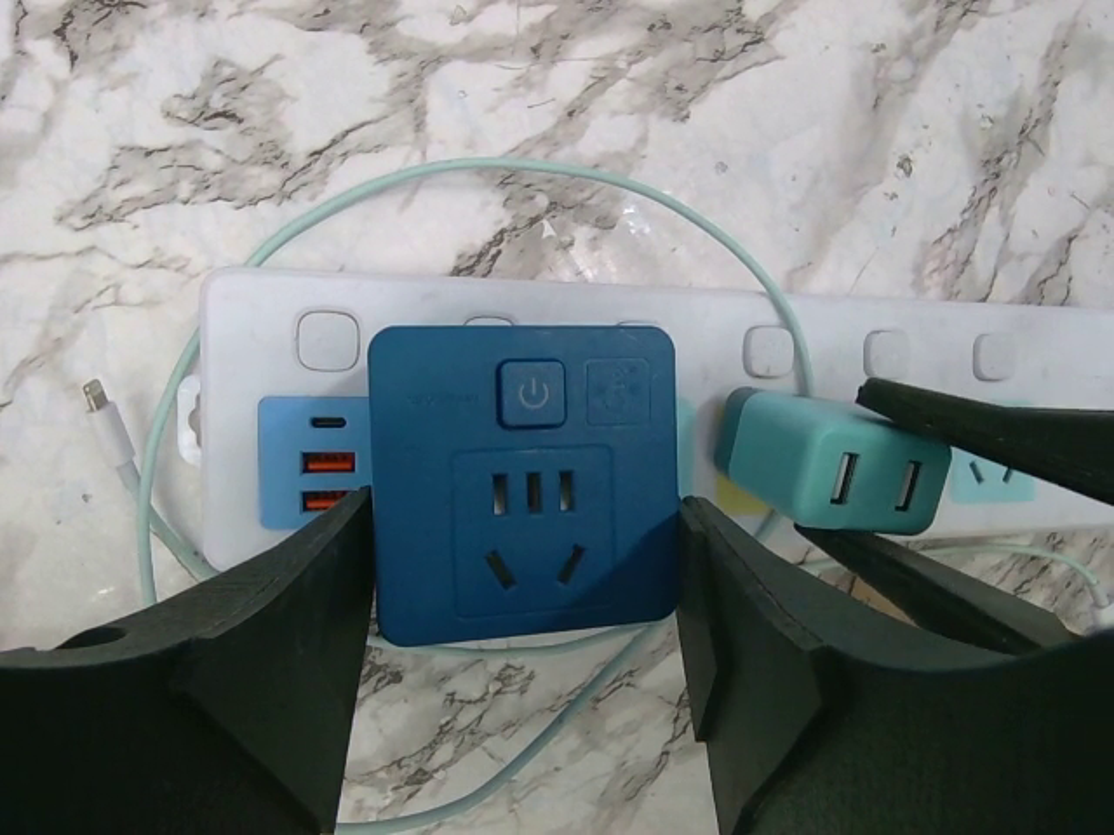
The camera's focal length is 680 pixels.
In the camera image, the dark blue cube adapter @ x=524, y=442 is absent from which side of the teal two-port plug: left or right?
Answer: right
In a mirror-image copy of the picture, is the teal two-port plug farther right than the dark blue cube adapter?
Answer: no
